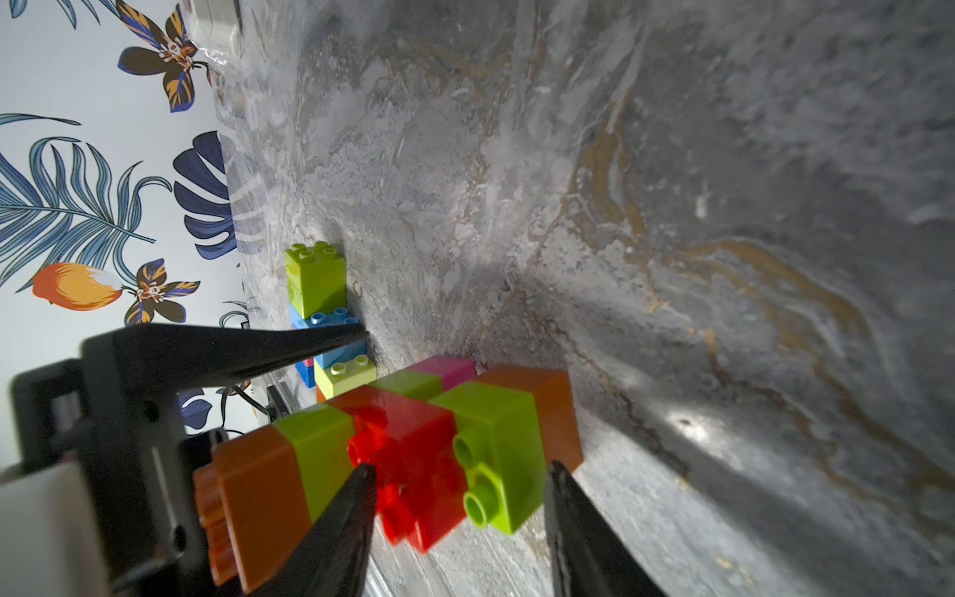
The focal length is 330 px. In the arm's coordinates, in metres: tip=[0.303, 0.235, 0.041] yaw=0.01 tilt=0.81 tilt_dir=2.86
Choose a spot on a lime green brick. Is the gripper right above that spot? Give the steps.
Lime green brick: at (499, 448)
Spot straight below the gripper: (465, 482)
Error right in the picture: about 0.010 m
Error up in the picture: about 0.016 m
Picture right, in the arm's axes = (cos(yaw), sin(yaw)) = (cos(0.01), sin(0.01)) = (1.000, 0.010)
Picture up, in the arm's axes = (-sin(yaw), cos(yaw)) = (-0.010, 1.000)
Move = error right * picture right + error up * picture up = 0.010 * (1.000, 0.010) + 0.016 * (-0.010, 1.000) = (0.010, 0.016) m
Target = tip + move = (0.303, 0.235) + (0.010, 0.016) = (0.313, 0.251) m
Length of the move = sqrt(0.010^2 + 0.016^2) = 0.019 m
Lined up (within 0.02 m)? 0.019 < 0.02, so yes
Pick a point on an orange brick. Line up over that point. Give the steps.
Orange brick: at (256, 465)
Spot straight below the gripper: (465, 482)
Error right in the picture: about -0.047 m
Error up in the picture: about 0.001 m
Picture right, in the arm's axes = (cos(yaw), sin(yaw)) = (cos(0.01), sin(0.01)) = (1.000, 0.010)
Picture up, in the arm's axes = (-sin(yaw), cos(yaw)) = (-0.010, 1.000)
Move = error right * picture right + error up * picture up = -0.047 * (1.000, 0.010) + 0.001 * (-0.010, 1.000) = (-0.047, 0.001) m
Target = tip + move = (0.303, 0.235) + (-0.047, 0.001) = (0.256, 0.236) m
Length of the move = sqrt((-0.047)^2 + 0.001^2) = 0.047 m
Lined up already (within 0.02 m)? 0.047 >= 0.02, so no
